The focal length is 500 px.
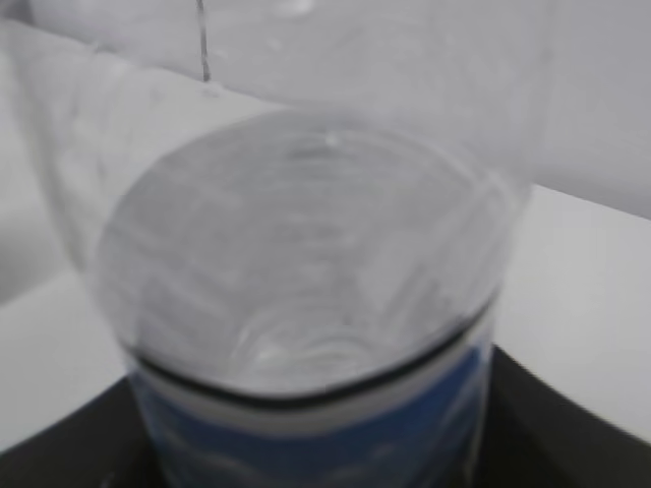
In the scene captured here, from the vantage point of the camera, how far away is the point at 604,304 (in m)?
0.215

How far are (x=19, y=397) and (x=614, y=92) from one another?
34.0 centimetres

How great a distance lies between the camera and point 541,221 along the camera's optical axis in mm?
270

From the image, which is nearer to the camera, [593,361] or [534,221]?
[593,361]

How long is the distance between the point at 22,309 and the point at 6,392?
0.043 meters

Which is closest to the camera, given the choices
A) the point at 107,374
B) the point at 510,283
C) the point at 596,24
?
the point at 107,374

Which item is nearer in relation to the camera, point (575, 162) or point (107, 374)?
point (107, 374)

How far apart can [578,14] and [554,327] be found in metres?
0.201

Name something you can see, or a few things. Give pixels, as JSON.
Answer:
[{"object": "bottle", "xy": [326, 427]}]

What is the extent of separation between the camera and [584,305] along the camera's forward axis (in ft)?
0.703

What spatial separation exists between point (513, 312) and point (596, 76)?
0.603 ft

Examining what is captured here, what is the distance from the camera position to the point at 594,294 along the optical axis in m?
0.221

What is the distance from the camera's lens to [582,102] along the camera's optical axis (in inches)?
12.58

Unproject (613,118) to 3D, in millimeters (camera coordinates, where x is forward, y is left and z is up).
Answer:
(314, -178, 67)

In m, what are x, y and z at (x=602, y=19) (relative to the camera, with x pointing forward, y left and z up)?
(0.293, -0.160, 0.120)

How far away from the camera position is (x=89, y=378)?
6.87 inches

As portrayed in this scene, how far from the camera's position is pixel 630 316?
210 mm

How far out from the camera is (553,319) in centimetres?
20.6
